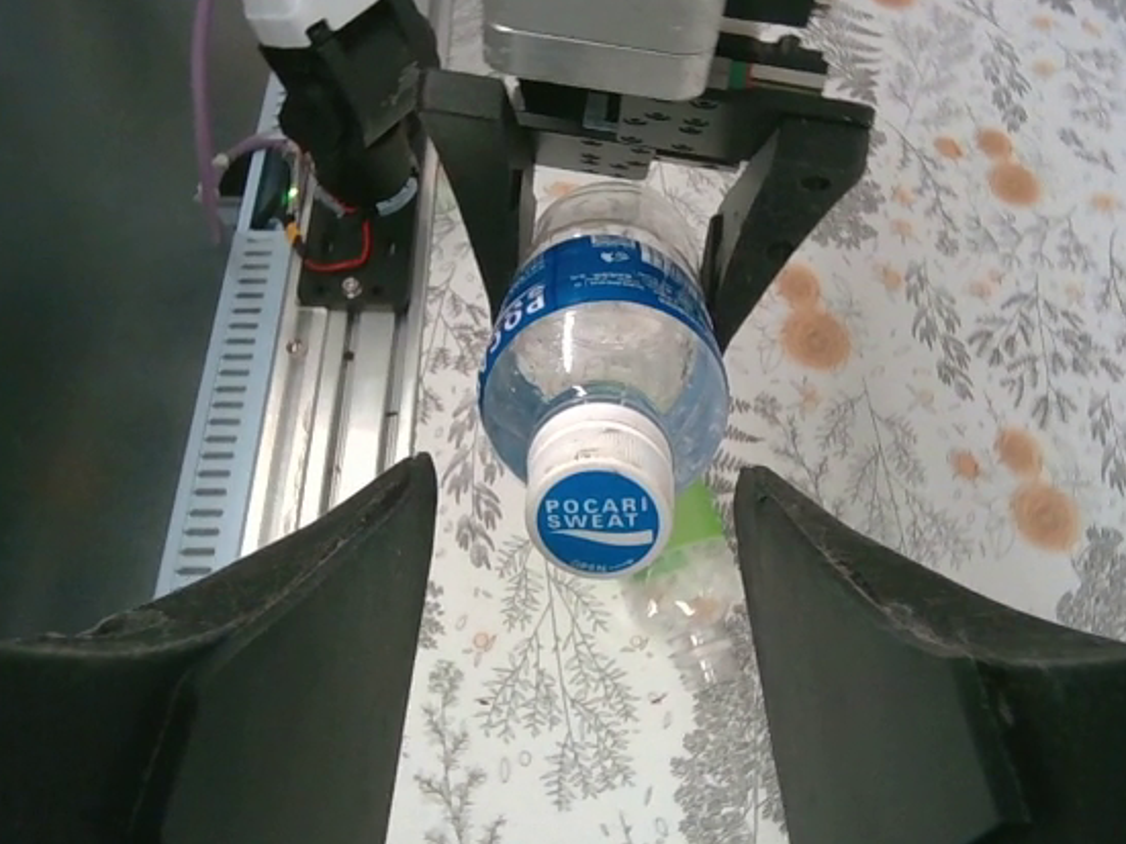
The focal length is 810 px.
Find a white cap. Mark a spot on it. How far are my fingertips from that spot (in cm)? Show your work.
Where the fingertips would meet: at (585, 482), depth ~ 14.9 cm
White cap: at (601, 493), depth ~ 15.6 cm
Ahead = object depth - fingertip depth = 15.6 - 14.9 = 0.7 cm
Right of the fingertips ~ 0.3 cm
Down from the fingertips ~ 0.3 cm
Distance = sqrt(ahead**2 + right**2 + down**2) = sqrt(0.7**2 + 0.3**2 + 0.3**2) = 0.8 cm
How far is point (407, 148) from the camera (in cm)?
52.4
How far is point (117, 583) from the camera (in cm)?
43.0
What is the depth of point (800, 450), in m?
0.490
